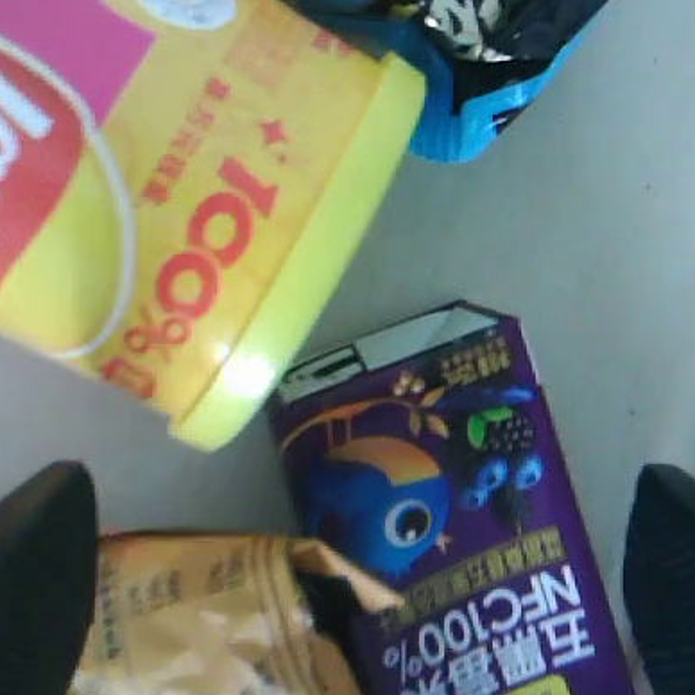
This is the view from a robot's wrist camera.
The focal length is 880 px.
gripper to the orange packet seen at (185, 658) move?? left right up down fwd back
29 mm left, 30 mm down and 7 mm forward.

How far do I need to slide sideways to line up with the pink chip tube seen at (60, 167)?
39 mm left.

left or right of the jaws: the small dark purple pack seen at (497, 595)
Right.

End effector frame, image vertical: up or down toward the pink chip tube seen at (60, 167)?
Up.

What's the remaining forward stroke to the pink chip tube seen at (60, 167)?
~7 mm.

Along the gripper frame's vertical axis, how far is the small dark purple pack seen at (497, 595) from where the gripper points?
37 mm down.

